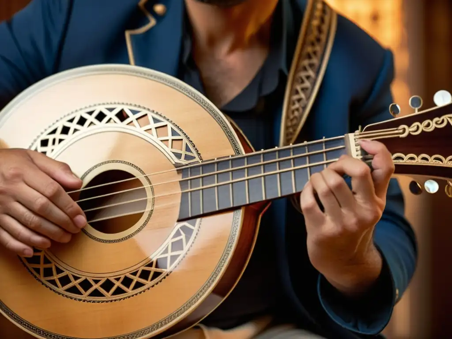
required jaw opening for the dark rosewood neck at (253, 176):
6 cm
depth of the dark rosewood neck at (253, 176):
89 cm
the dark rosewood neck at (253, 176) longest visible dimension:
21 cm
